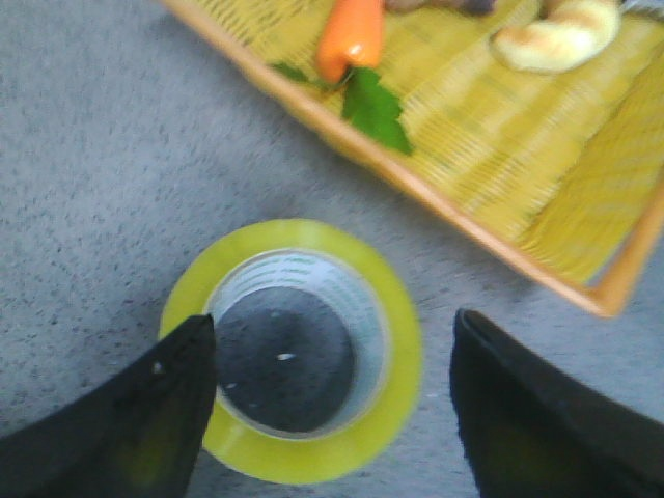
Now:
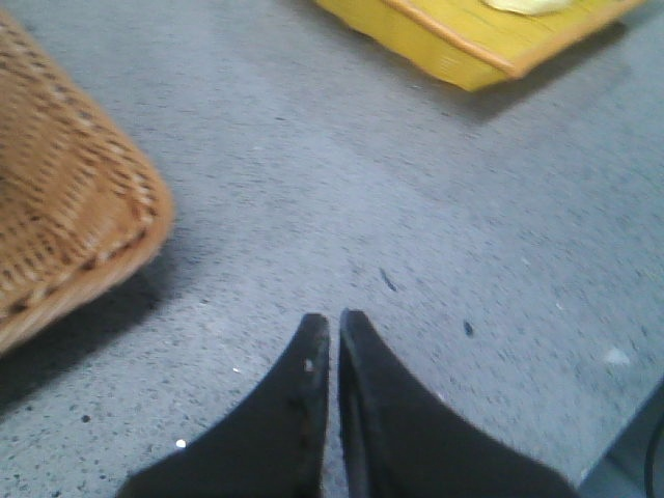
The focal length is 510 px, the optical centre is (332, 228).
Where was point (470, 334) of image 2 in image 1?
out of view
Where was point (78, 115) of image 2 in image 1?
out of view
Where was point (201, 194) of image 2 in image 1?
out of view
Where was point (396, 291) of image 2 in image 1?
out of view
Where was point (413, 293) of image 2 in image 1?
out of view
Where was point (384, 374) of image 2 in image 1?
on the gripper
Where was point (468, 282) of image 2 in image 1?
out of view
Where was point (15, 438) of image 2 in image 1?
out of view
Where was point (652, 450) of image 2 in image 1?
out of view
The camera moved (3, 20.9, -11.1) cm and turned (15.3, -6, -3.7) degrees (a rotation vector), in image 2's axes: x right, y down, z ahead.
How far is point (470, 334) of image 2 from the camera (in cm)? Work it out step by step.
Same point in image 1: out of view, so can't triangulate
Depth ≈ 26.5 cm
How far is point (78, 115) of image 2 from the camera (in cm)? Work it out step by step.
Same point in image 1: out of view, so can't triangulate
Depth ≈ 22.4 cm
